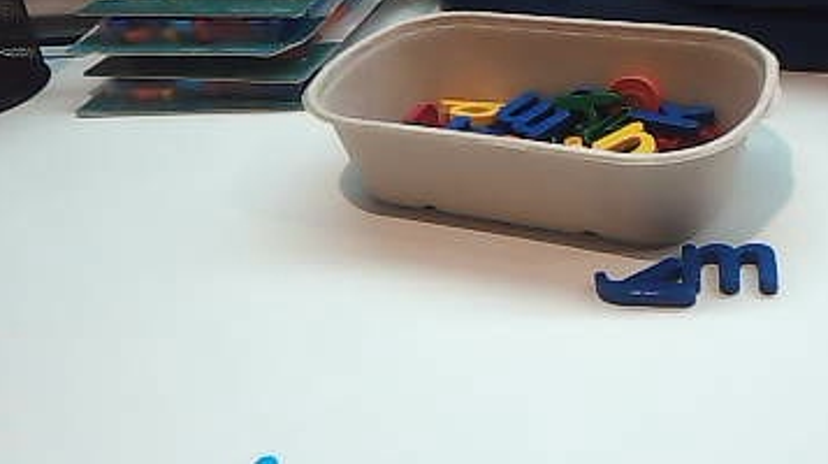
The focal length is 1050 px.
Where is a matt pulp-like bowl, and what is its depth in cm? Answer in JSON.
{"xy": [546, 156], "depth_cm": 37.6}
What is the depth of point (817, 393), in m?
0.32
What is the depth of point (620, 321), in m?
0.36
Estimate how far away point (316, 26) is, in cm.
55.3
